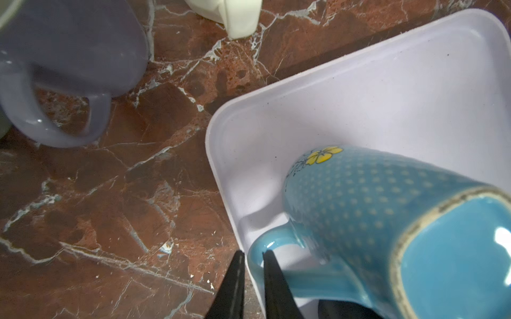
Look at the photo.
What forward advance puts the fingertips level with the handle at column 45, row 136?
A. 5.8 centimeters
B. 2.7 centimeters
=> B. 2.7 centimeters
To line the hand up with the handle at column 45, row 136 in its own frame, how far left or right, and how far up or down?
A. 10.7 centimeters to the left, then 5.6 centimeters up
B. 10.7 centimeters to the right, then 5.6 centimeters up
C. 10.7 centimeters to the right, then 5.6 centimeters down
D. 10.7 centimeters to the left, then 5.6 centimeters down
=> A. 10.7 centimeters to the left, then 5.6 centimeters up
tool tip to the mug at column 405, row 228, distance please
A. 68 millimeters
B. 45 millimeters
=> A. 68 millimeters
